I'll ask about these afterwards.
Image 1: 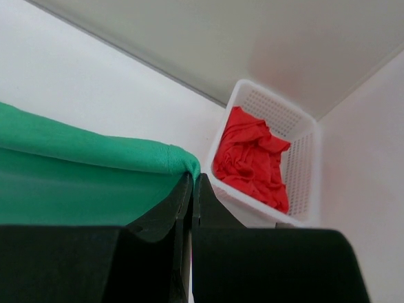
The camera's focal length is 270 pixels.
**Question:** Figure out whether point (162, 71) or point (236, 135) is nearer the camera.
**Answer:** point (236, 135)

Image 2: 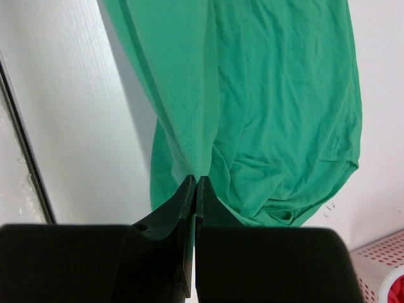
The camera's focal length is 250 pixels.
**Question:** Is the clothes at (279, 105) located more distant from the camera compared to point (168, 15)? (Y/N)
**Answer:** Y

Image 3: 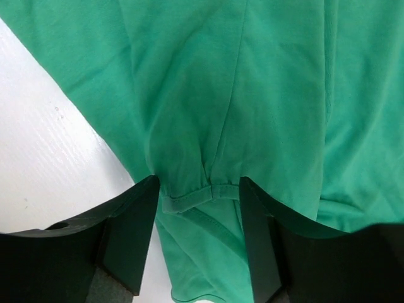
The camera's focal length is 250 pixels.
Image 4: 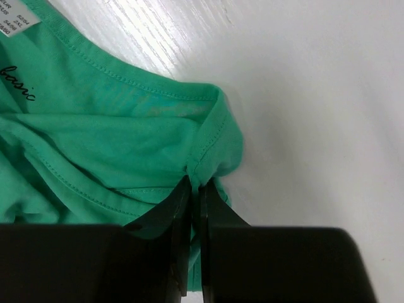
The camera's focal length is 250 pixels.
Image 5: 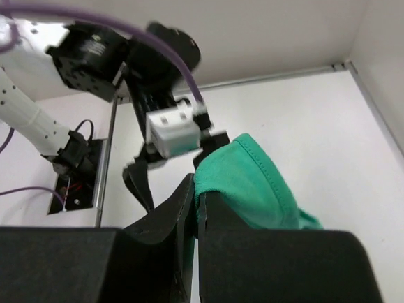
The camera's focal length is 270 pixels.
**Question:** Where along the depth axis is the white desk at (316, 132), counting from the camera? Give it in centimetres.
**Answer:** 68.9

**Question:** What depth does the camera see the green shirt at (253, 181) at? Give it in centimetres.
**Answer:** 12.8

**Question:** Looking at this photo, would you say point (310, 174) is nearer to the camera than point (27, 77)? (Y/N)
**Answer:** Y

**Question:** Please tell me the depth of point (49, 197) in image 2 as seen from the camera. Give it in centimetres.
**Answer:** 30.8

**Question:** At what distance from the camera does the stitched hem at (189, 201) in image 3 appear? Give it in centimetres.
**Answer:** 16.4

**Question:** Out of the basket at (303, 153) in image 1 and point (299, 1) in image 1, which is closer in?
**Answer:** point (299, 1) in image 1

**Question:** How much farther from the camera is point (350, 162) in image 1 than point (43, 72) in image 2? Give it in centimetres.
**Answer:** 27.7

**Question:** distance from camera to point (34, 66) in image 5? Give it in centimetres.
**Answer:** 34.1

